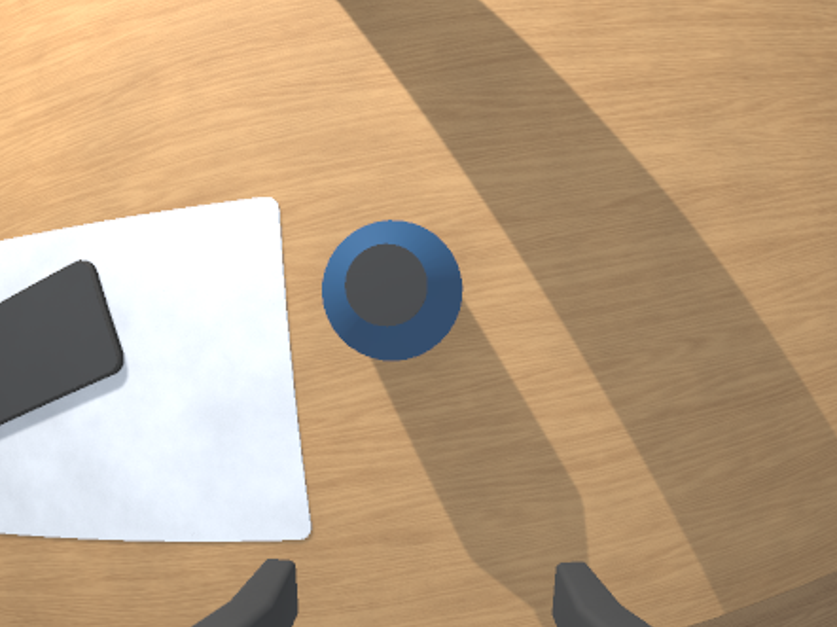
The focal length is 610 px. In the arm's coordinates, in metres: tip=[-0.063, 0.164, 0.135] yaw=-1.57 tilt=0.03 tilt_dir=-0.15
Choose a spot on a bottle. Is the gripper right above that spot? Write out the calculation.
Bottle: pixel (392, 290)
Spot straight below the gripper: (425, 416)
Error right in the image ≈ -0.013 m
Error up in the image ≈ 0.066 m
Image right, in the arm's axes = (cos(yaw), sin(yaw)) = (cos(-1.57), sin(-1.57)) = (0.001, -1.000)
Image up, in the arm's axes = (-sin(yaw), cos(yaw)) = (1.000, 0.001)
Move = error right × image right + error up × image up = -0.013 × (0.001, -1.000) + 0.066 × (1.000, 0.001) = (0.066, 0.013) m
New position = tip + move = (-0.063, 0.164) + (0.066, 0.013) = (0.003, 0.177) m
Distance to move = √(0.066² + 0.013²) = 0.067 m
Lined up (within 0.02 m)? 0.067 ≥ 0.02, so no
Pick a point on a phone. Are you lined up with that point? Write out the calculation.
Phone: pixel (29, 349)
Spot straight below the gripper: (425, 416)
Error right in the image ≈ -0.256 m
Error up in the image ≈ 0.033 m
Image right, in the arm's axes = (cos(yaw), sin(yaw)) = (cos(-1.57), sin(-1.57)) = (0.001, -1.000)
Image up, in the arm's axes = (-sin(yaw), cos(yaw)) = (1.000, 0.001)
Move = error right × image right + error up × image up = -0.256 × (0.001, -1.000) + 0.033 × (1.000, 0.001) = (0.033, 0.256) m
New position = tip + move = (-0.063, 0.164) + (0.033, 0.256) = (-0.030, 0.420) m
Distance to move = √(0.033² + 0.256²) = 0.258 m
Lined up (within 0.02 m)? 0.258 ≥ 0.02, so no
